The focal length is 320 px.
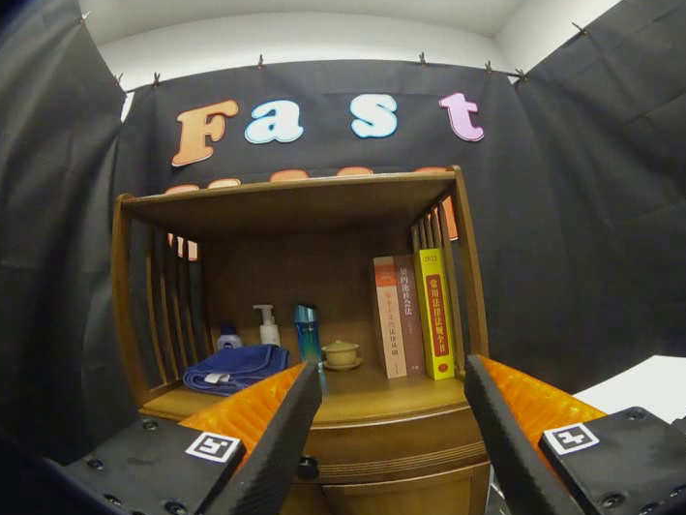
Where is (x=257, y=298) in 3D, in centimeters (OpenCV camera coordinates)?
(-23.6, 13.0, 84.6)

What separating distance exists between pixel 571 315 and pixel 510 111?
4.276 ft

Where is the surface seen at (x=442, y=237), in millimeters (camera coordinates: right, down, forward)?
(194, -44, 597)

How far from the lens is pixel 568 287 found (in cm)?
119.0

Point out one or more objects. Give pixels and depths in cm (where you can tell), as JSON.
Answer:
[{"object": "teal bottle", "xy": [307, 333], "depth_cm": 77.8}, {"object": "pump bottle", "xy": [267, 326], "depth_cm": 79.2}, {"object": "small lidded pot", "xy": [341, 353], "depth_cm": 73.2}, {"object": "folded blue towel", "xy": [235, 367], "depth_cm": 58.5}, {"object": "counter", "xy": [385, 399], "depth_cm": 50.6}, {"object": "wooden cabinet", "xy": [385, 507]}]

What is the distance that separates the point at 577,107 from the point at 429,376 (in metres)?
1.539

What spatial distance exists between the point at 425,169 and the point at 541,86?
1.019 metres

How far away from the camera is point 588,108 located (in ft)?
3.225

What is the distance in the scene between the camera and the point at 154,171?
1.227 meters

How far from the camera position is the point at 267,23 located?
5.414 feet

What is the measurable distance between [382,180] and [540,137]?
147.9 centimetres

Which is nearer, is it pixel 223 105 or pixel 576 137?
pixel 576 137

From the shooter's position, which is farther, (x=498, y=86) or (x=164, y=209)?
(x=498, y=86)

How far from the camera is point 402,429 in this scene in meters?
0.408

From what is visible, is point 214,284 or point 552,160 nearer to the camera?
point 214,284

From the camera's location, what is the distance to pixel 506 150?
4.442ft

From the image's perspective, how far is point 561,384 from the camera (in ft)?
3.589

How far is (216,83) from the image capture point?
54.40 inches
